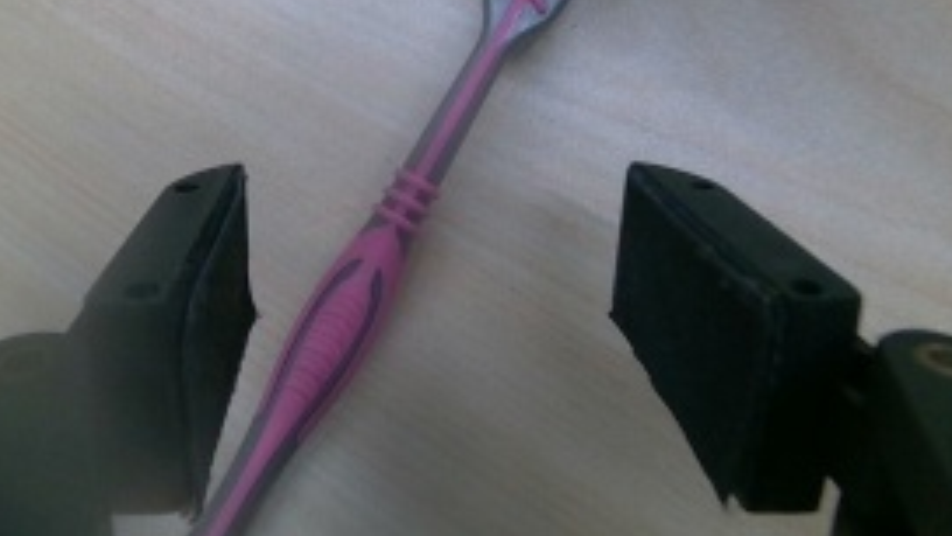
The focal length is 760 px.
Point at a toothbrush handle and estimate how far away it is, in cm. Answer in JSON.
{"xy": [344, 313], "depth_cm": 12.6}
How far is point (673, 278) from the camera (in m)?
0.085
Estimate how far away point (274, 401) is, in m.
0.129
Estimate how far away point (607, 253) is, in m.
0.132
